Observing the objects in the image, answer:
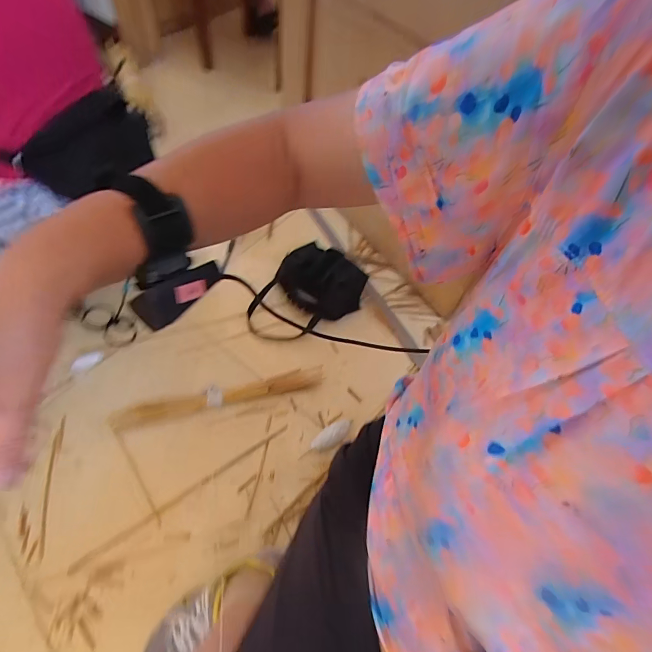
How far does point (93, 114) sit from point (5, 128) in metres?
0.122

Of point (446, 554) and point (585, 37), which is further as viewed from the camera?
point (446, 554)

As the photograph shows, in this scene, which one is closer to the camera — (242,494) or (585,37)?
(585,37)

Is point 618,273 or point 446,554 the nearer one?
point 618,273

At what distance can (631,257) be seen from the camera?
0.186 metres

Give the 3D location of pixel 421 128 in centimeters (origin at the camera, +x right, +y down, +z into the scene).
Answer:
(5.4, -11.4, 23.5)

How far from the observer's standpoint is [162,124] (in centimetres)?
123.6

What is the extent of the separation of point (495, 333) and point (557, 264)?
5.6cm

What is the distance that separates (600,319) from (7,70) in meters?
0.713

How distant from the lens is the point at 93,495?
0.680 meters

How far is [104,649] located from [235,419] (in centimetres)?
39.2

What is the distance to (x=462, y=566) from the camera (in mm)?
260

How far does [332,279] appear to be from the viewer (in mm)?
902

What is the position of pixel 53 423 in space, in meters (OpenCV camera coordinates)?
(-0.525, 0.187, 0.727)

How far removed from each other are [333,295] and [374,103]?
0.644m

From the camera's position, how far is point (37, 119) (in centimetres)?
55.9

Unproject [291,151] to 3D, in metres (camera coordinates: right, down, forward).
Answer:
(-0.026, -0.127, 0.291)

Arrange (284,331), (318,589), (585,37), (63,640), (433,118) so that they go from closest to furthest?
(585,37)
(433,118)
(318,589)
(63,640)
(284,331)

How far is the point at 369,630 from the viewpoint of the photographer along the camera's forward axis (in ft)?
1.264

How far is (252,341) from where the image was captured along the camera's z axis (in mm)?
881

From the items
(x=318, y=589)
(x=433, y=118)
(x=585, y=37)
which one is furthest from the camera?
(x=318, y=589)

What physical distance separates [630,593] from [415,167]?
0.812 feet

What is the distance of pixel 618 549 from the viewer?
0.198 m
